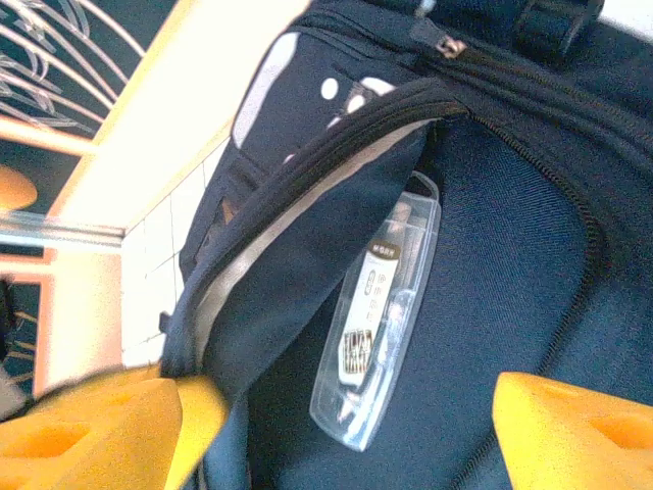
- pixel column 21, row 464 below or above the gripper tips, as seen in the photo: below
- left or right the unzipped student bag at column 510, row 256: right
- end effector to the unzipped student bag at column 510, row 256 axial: 78 mm
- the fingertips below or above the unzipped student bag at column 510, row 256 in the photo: below
